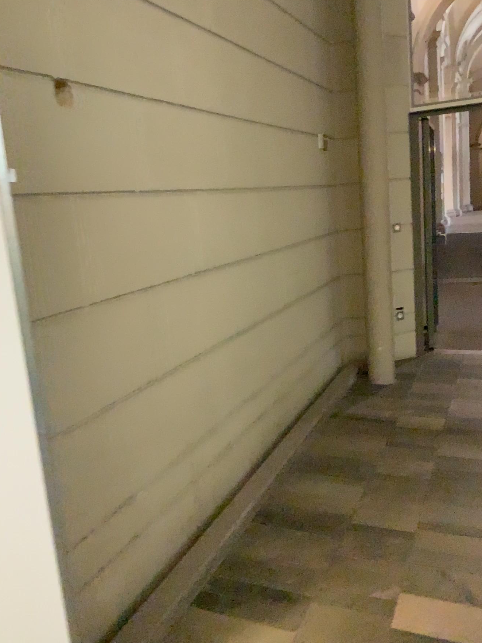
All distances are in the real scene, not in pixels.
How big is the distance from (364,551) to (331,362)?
2.41m

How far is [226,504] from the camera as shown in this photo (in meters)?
3.01

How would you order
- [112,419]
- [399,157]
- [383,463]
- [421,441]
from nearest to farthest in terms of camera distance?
1. [112,419]
2. [383,463]
3. [421,441]
4. [399,157]

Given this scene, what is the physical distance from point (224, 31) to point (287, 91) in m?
0.98

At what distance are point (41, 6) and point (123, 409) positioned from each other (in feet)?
4.76

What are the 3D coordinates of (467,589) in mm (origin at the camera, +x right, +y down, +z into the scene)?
(872, 1030, 2260)

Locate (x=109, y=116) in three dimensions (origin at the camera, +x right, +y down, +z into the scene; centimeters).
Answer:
(-50, -78, 220)

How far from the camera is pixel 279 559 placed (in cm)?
255

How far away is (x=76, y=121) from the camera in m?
2.03

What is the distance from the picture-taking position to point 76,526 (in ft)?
6.87

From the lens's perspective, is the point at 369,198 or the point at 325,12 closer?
the point at 369,198

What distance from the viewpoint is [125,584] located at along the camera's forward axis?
234cm

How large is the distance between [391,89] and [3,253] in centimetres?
376

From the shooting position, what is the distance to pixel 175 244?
8.71 ft

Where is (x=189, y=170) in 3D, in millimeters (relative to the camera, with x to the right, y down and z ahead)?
(-249, -718, 2757)

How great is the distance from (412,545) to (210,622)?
95 cm

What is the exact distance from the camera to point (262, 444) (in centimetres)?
363

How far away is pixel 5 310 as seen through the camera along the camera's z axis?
133 cm

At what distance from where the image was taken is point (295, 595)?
2325mm

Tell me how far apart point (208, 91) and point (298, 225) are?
4.79 ft

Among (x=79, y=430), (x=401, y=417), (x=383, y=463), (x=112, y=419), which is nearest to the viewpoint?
(x=79, y=430)

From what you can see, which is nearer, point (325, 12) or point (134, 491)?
point (134, 491)
